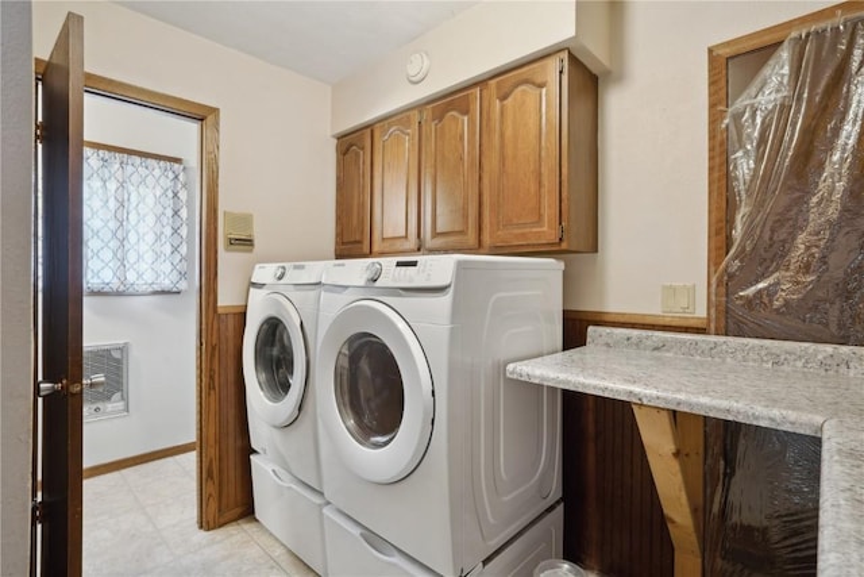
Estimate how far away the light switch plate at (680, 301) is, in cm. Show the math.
Endpoints: (660, 299), (695, 299)
Physical span ≈ 12.7 cm
Span in pixels = 695 - 660 = 35 px
Focal length ≈ 430 px
Depth = focal length × physical span / span in pixels = 430 × 12.7 / 35 = 156.0 cm
